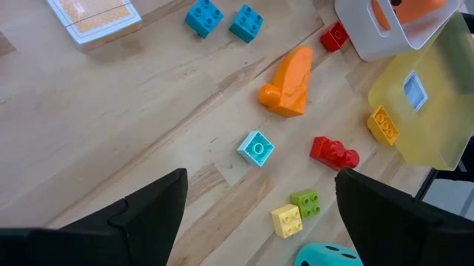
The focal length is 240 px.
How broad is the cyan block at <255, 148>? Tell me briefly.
Somewhere near 0.036 m.
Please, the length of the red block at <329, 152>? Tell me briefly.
0.066 m, roughly.
